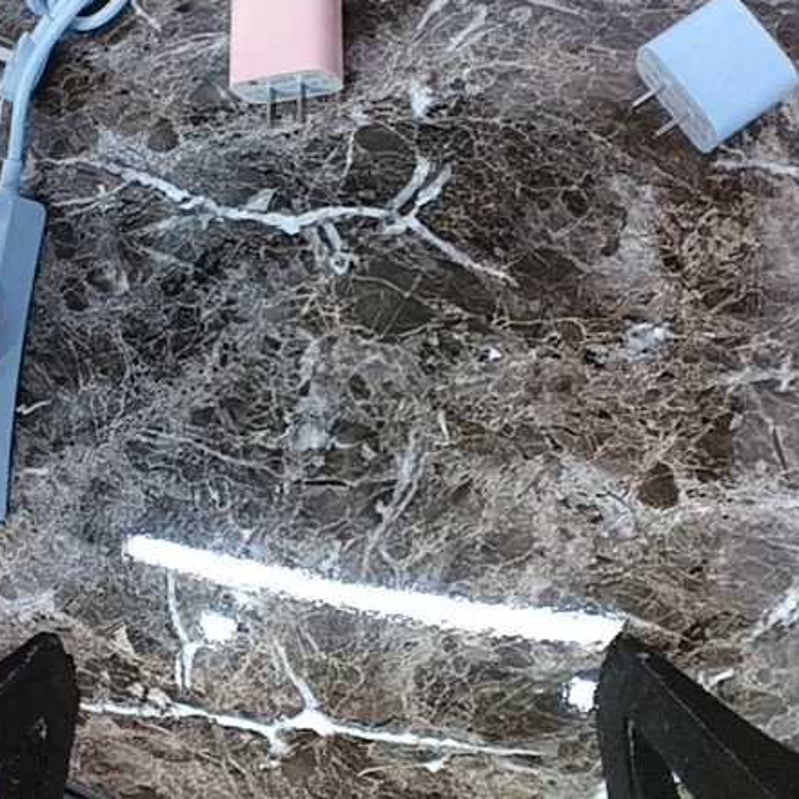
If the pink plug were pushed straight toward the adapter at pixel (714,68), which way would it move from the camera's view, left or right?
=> Right
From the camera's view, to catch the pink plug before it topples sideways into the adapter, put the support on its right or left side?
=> Right
